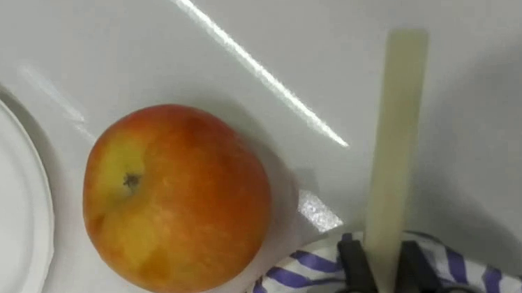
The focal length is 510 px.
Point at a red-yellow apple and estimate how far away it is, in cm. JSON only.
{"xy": [177, 199], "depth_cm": 17.7}
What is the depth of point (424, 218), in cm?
22.0
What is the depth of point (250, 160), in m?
0.201
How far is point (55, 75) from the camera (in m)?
0.253
